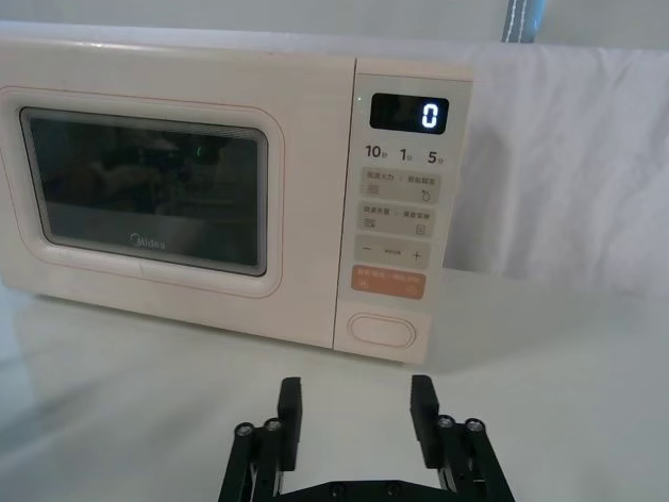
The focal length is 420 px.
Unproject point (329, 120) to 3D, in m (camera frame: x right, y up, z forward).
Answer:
(-0.004, 0.093, 0.300)

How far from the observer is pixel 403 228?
31.7 cm

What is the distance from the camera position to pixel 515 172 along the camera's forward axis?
606mm

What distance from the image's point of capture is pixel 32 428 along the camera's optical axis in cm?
28.7

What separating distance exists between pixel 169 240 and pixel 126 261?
0.167ft

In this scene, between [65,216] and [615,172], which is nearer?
[65,216]

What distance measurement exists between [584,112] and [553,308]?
274 millimetres

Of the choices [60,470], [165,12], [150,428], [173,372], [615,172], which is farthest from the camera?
[165,12]

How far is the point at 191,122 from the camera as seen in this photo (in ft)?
1.06

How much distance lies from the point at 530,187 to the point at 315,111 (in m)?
0.43

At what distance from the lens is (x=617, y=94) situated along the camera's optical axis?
1.781 ft

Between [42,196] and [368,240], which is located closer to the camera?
[368,240]

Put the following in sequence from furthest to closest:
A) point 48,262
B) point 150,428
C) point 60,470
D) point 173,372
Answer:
point 48,262 > point 173,372 > point 150,428 > point 60,470

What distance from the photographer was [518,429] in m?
0.32

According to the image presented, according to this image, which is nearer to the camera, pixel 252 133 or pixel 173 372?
pixel 252 133

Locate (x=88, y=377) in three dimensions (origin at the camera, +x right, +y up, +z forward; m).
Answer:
(-0.198, -0.102, 0.335)

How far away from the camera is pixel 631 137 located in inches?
21.88

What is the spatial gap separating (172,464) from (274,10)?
0.71m

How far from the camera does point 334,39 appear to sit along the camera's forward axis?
0.58m

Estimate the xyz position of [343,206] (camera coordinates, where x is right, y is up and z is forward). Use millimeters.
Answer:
(6, 34, 321)

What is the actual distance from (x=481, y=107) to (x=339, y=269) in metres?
0.39

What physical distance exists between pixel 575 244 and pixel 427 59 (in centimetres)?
34.8

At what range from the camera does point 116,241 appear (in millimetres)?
384
